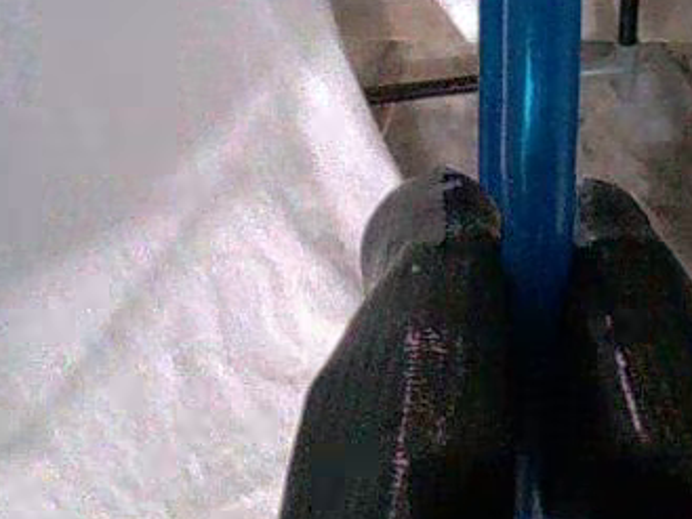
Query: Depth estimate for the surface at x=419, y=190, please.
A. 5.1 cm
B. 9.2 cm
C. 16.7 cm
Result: B.
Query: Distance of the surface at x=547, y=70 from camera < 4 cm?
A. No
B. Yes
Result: A.
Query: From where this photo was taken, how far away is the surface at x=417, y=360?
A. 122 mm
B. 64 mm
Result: B.
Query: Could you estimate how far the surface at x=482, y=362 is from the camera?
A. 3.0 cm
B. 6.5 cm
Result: B.
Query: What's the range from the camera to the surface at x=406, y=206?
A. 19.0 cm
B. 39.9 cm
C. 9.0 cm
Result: C.
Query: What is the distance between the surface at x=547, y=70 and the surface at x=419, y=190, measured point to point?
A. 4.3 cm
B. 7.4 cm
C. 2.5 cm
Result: C.
